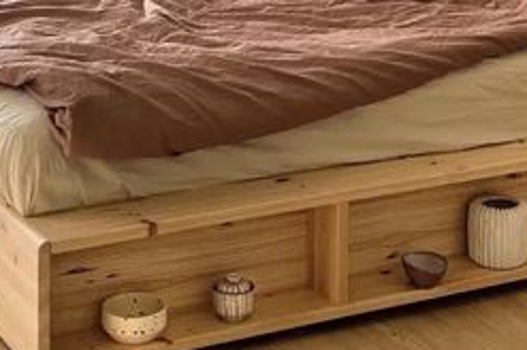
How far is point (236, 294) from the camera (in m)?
3.12
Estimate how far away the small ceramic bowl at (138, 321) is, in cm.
301.8
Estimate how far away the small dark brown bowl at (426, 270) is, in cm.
328.9
